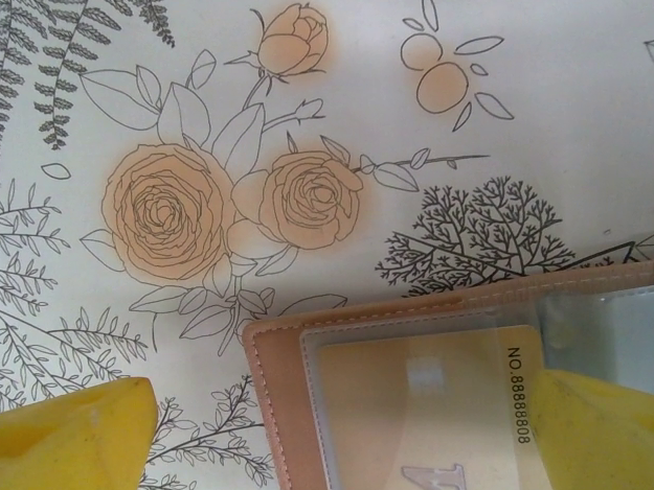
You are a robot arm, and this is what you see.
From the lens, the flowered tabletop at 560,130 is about 9.6 centimetres away.
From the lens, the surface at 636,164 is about 9.4 centimetres away.
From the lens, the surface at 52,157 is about 11.8 centimetres away.
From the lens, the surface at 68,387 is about 12.9 centimetres away.
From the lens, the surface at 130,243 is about 11.8 centimetres away.
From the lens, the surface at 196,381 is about 12.1 centimetres away.
